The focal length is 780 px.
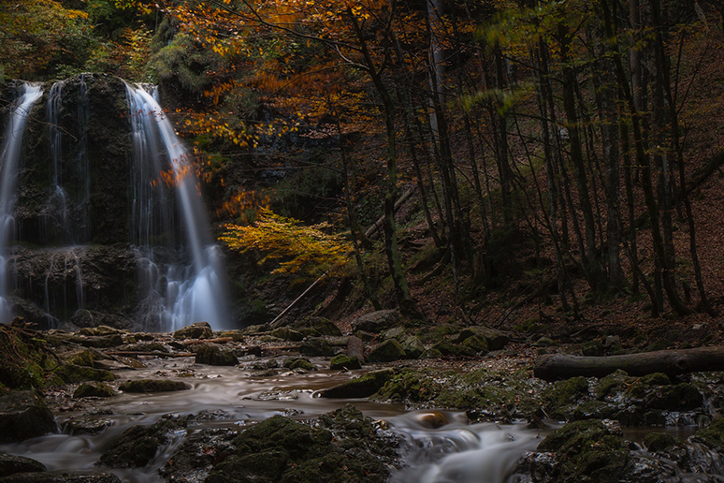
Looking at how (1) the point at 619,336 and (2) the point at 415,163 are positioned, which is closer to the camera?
(1) the point at 619,336

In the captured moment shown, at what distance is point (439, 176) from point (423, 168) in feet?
5.03

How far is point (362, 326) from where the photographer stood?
14.8m

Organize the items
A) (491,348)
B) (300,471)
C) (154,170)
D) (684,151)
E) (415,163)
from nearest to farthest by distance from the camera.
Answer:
(300,471)
(491,348)
(415,163)
(684,151)
(154,170)

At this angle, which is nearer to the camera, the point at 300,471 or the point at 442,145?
the point at 300,471

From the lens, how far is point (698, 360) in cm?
767

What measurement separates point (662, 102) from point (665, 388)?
23.4ft

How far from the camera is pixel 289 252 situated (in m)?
17.4

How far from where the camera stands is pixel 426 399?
8.89 m

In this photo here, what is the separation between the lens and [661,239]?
1025 centimetres

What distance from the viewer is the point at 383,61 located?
16.1 m

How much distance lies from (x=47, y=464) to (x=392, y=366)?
508 cm

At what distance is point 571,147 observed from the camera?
11.7 m

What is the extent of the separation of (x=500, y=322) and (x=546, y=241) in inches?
103

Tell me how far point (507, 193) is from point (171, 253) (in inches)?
422

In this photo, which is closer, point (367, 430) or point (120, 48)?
point (367, 430)

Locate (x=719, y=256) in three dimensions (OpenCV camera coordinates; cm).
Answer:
(639, 29, 1328)

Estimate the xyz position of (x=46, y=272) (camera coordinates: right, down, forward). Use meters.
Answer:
(-7.60, 0.66, 20.92)

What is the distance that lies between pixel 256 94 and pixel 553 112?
11457mm

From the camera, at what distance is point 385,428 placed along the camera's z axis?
7449mm

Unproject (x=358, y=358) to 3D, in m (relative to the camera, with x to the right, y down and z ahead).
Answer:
(0.02, 1.70, 11.95)

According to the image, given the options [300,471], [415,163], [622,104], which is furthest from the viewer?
[415,163]

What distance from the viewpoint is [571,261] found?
1366 cm
